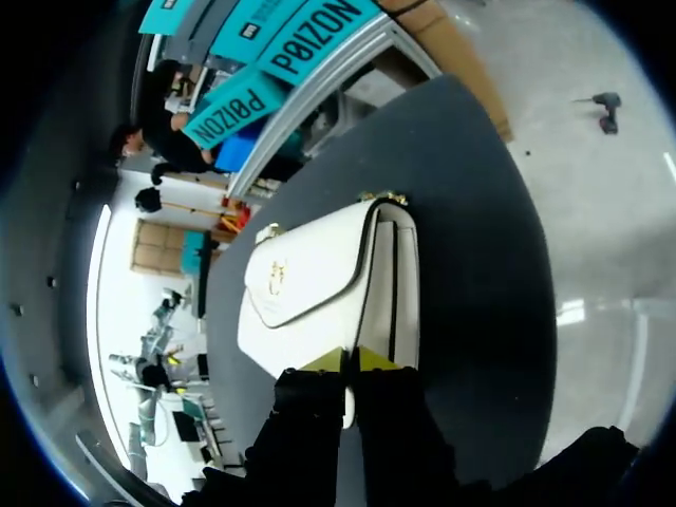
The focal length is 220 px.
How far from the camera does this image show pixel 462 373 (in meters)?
0.114

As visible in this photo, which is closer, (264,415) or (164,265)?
(264,415)

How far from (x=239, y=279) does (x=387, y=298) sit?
1.473 ft

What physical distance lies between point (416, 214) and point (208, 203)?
396.3 cm

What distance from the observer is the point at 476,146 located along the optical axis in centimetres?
12.4

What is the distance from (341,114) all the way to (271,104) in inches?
18.55

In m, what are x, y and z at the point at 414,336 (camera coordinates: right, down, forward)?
(0.040, 0.046, 0.130)

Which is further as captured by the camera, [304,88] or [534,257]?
[304,88]

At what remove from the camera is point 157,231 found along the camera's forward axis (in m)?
2.498

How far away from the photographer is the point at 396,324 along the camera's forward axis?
5.12 inches

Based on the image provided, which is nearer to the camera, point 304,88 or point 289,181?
point 289,181

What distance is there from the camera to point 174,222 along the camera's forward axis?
9.038ft

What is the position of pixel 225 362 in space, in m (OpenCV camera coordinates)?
(-0.370, 0.300, 0.547)

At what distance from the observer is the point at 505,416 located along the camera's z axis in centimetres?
8.4

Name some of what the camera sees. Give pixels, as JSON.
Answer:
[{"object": "bag", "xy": [318, 286]}]

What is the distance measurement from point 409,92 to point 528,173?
818 millimetres

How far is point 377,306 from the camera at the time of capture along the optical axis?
0.131 meters

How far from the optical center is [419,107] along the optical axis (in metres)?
0.164
